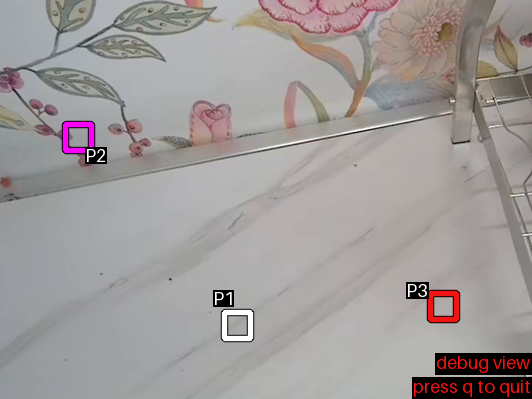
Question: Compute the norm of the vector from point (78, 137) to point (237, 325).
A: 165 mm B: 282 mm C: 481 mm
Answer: B

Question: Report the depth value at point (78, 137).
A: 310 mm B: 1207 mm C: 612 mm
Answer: C

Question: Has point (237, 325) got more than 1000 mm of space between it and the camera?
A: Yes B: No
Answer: B

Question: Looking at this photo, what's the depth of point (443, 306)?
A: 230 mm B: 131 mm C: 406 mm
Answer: C

